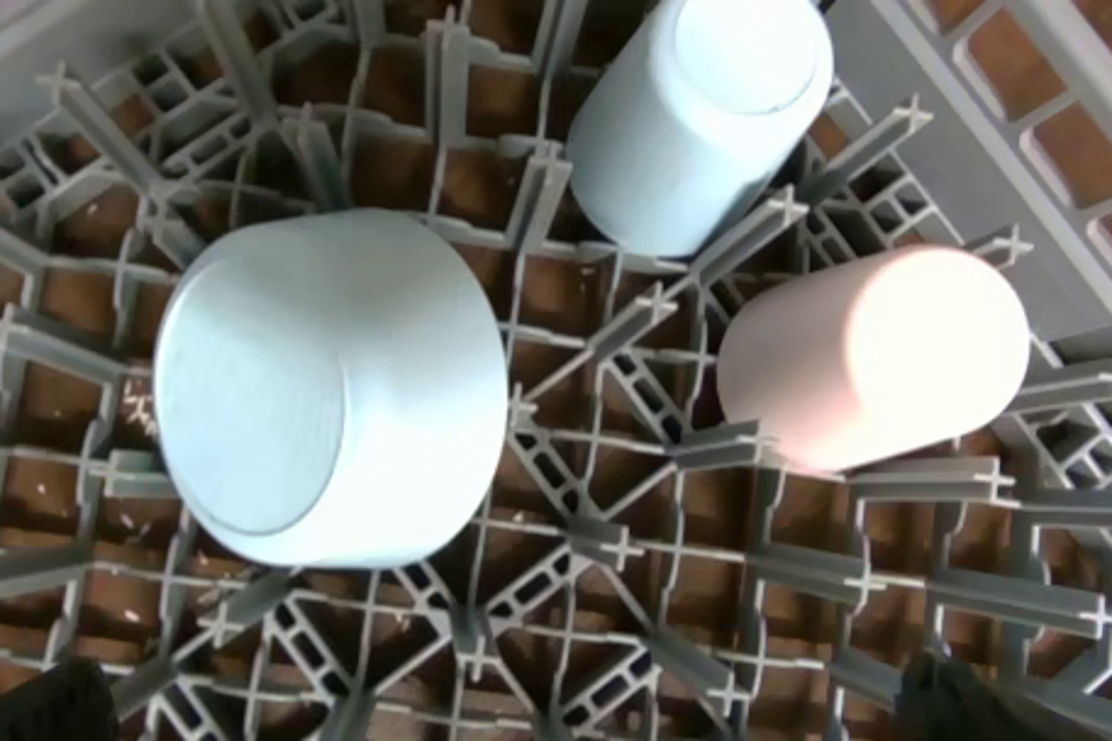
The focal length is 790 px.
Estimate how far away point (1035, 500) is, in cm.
31.6
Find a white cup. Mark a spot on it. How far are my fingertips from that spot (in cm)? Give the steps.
Where the fingertips would meet: pixel (486, 725), depth ≈ 9.5 cm
White cup: pixel (330, 361), depth ≈ 20.7 cm
Ahead = object depth − fingertip depth = 20.7 − 9.5 = 11.2 cm
Right of the fingertips ≈ -4.1 cm
Down from the fingertips ≈ -5.4 cm
Total distance = √(ahead² + right² + down²) = √(11.2² + (-4.1)² + (-5.4)²) = 13.1 cm
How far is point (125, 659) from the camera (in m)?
0.306
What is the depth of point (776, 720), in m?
0.321
